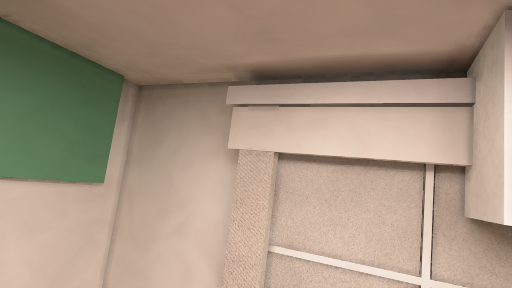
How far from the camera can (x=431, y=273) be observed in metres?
1.39

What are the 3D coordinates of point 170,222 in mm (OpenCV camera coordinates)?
(-626, 574, 2129)

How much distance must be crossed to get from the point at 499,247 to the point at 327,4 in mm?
1308

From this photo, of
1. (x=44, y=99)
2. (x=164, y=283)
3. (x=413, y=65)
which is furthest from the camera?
(x=164, y=283)

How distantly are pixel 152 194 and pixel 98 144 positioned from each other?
0.54m

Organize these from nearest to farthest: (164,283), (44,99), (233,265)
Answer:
(233,265)
(44,99)
(164,283)

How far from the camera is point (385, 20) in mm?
1183

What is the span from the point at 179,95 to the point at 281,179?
1105mm

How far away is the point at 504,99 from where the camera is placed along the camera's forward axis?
3.174 feet

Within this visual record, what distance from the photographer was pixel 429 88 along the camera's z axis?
1390 mm

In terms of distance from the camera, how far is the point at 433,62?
1480 millimetres

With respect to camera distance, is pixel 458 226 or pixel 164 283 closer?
pixel 458 226

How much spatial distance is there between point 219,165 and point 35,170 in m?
1.12

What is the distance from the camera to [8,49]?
161.1 cm

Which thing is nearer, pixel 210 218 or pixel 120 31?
pixel 120 31

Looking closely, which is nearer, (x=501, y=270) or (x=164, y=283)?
(x=501, y=270)

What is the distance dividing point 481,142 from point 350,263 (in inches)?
32.86

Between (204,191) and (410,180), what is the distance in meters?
1.30

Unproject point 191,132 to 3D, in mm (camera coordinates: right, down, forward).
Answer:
(-487, -87, 2195)

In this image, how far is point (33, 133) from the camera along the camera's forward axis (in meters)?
1.75

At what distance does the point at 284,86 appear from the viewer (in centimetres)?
170.3

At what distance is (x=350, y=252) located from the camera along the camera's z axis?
1.55m

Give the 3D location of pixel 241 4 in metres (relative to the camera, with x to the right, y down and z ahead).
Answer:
(-0.060, -0.573, 1.195)
